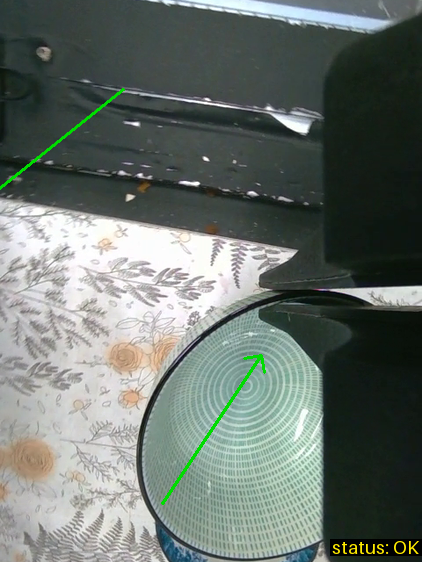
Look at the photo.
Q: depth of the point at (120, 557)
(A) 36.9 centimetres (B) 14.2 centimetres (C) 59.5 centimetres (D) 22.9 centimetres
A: (A)
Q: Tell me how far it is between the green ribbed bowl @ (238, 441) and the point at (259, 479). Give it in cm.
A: 1.9 centimetres
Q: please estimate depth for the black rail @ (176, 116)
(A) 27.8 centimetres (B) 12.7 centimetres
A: (A)
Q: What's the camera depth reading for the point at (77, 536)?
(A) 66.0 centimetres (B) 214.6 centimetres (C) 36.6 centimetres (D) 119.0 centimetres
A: (C)
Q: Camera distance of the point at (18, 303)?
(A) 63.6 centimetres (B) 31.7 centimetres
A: (B)
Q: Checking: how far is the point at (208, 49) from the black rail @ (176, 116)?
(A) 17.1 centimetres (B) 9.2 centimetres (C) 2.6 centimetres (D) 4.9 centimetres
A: (D)
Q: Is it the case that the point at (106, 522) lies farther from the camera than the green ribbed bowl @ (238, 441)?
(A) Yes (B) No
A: (A)
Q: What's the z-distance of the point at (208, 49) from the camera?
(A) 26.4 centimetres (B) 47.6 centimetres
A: (A)
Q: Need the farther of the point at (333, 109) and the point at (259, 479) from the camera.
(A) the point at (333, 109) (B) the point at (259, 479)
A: (B)
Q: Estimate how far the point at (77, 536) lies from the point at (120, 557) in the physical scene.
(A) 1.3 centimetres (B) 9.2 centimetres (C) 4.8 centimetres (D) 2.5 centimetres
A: (C)
